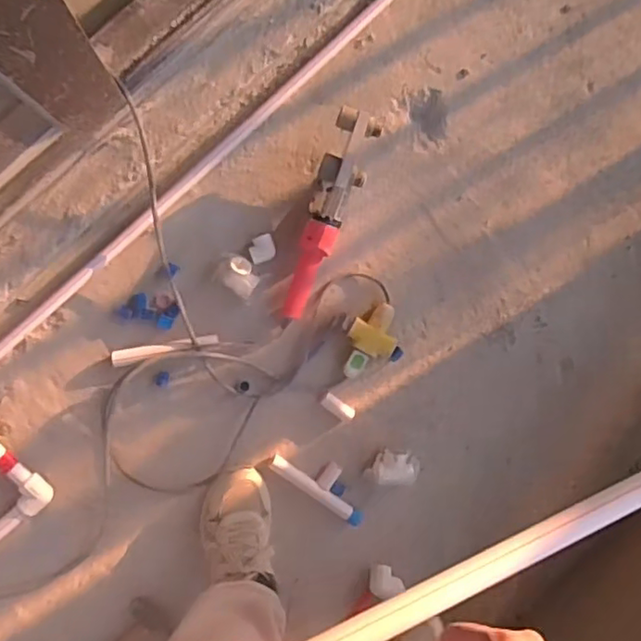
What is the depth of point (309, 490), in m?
1.007
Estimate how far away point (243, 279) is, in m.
0.953
